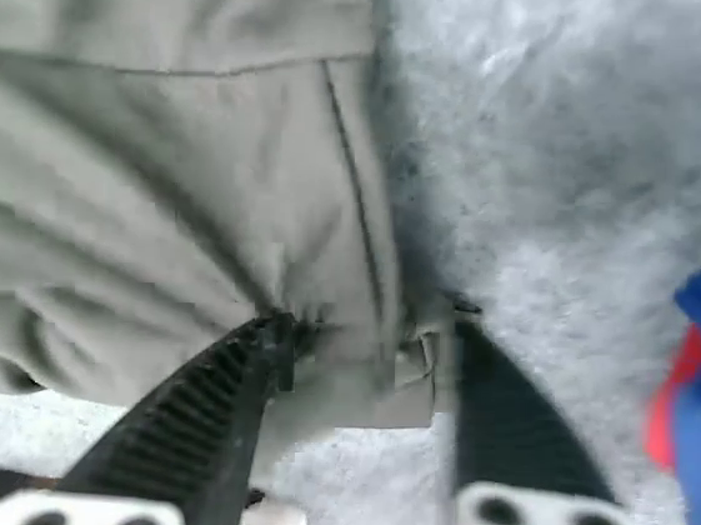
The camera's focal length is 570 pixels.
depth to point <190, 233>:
14.1 centimetres.
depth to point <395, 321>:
15.1 centimetres.
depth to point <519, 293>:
16.5 centimetres.
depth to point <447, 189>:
14.2 centimetres.
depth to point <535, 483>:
8.3 centimetres.
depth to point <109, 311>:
16.3 centimetres.
